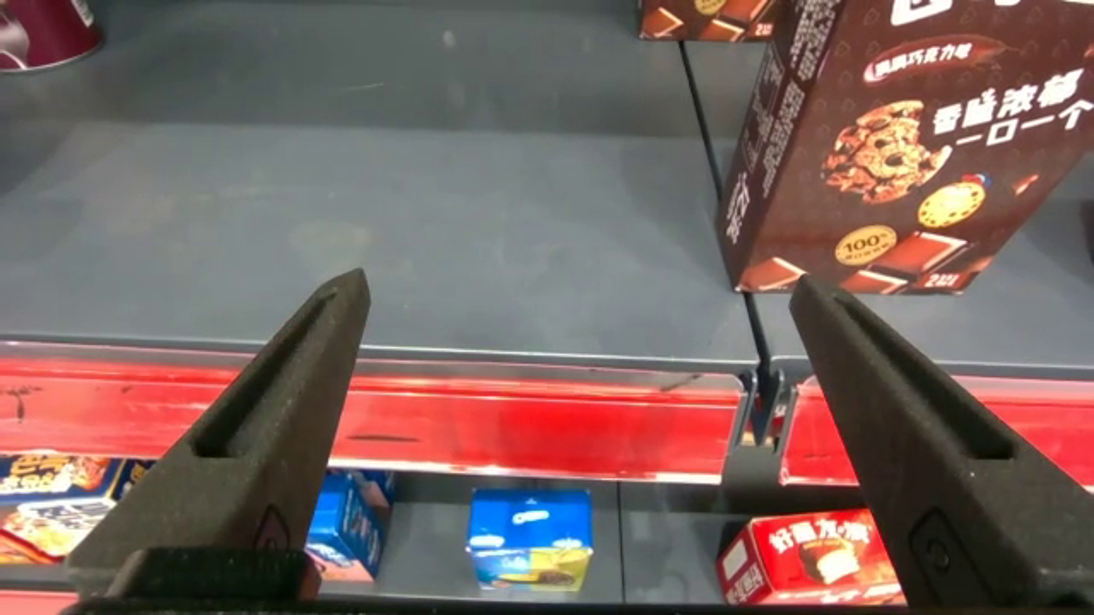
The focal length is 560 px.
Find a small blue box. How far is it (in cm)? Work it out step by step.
Location: (532, 538)
Edge pixels: (467, 540), (592, 540)
Size in the image = 592 - 467 = 125 px
Real size ≈ 9.8 cm
Depth = focal length · real size / size in the image = 560 · 9.8 / 125 = 43.9 cm
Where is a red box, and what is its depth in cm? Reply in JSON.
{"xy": [804, 564], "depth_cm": 43.4}
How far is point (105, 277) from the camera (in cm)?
22.6
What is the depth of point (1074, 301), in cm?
21.4
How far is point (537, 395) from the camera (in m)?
0.20
